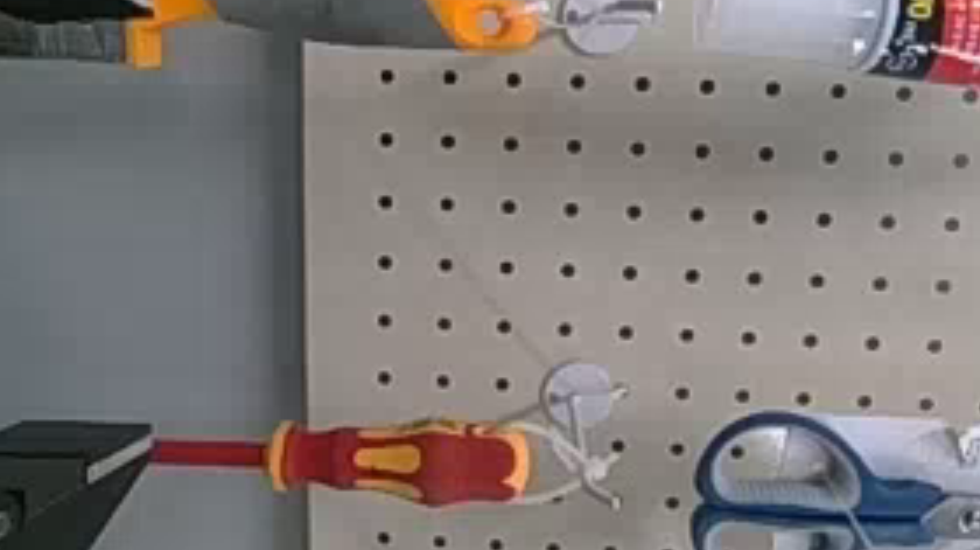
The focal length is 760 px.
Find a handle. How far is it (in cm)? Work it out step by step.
Pixel: (439, 460)
Opposite edges: (267, 464), (530, 464)
Apparent span = 530 - 267 = 263 px
Actual span ≈ 9.8 cm
Depth = focal length * actual span / apparent span = 760 * 9.8 / 263 = 28.3 cm
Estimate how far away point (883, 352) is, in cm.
35.3
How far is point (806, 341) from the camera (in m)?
0.354
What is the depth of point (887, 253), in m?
0.345
